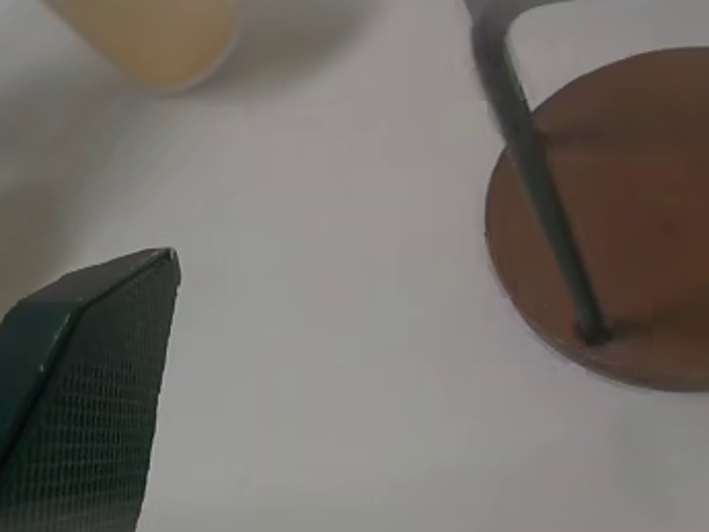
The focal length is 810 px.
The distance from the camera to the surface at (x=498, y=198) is 24.6 centimetres.
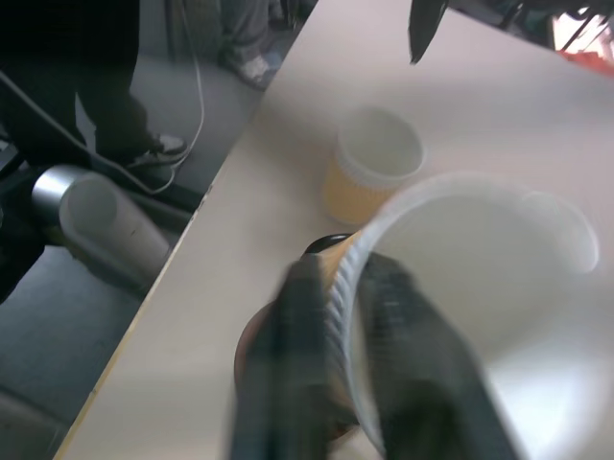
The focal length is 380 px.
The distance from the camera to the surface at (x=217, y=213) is 32.2 centimetres.
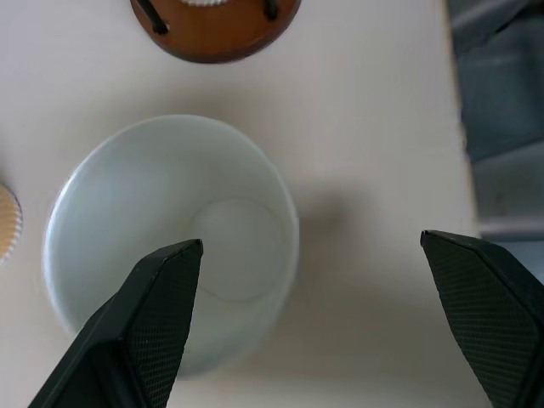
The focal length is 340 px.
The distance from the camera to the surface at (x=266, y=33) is 18.2 centimetres.
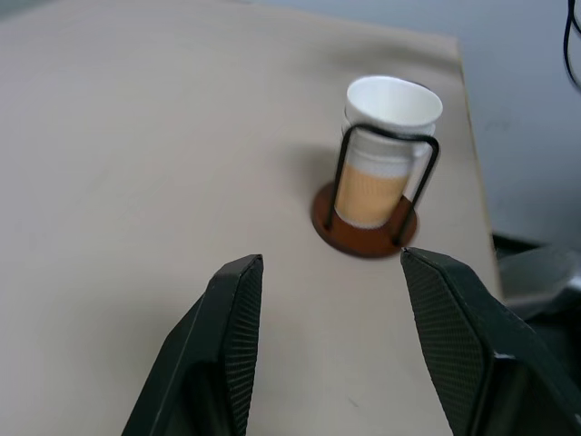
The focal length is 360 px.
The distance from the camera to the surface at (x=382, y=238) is 30.6 centimetres.
